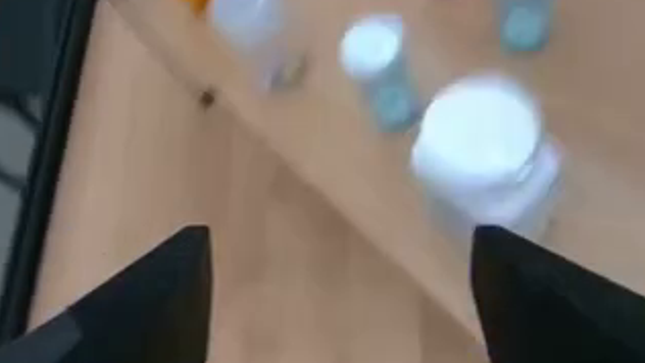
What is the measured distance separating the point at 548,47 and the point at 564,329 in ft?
0.89

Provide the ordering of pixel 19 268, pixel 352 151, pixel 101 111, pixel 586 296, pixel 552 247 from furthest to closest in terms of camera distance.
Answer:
pixel 101 111, pixel 19 268, pixel 352 151, pixel 552 247, pixel 586 296

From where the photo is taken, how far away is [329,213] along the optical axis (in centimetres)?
48.5

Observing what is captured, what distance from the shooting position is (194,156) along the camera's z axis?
0.53 m

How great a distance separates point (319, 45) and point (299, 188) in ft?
0.51

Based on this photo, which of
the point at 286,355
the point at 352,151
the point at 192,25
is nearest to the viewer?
the point at 352,151

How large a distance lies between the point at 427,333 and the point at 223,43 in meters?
0.22

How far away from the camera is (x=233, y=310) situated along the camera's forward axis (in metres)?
0.47

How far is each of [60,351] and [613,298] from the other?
6.4cm

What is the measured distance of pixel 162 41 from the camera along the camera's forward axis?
394mm

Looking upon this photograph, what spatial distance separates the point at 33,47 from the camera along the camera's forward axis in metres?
0.69

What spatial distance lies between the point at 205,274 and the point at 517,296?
0.150 ft

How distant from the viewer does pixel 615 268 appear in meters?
0.28

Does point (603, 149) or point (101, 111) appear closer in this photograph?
point (603, 149)

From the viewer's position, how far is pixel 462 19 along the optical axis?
1.139 feet

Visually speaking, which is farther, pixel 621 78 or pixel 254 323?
pixel 254 323

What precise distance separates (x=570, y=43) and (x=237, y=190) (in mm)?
272

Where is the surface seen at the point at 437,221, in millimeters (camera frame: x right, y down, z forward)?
(52, 18, 309)

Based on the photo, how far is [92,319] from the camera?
72 millimetres

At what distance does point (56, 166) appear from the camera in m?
0.55

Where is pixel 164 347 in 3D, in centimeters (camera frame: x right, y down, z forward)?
(-2.0, 2.1, 8.4)

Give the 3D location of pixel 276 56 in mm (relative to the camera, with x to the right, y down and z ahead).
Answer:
(-24, -64, 332)

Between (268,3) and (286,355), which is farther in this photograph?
(286,355)
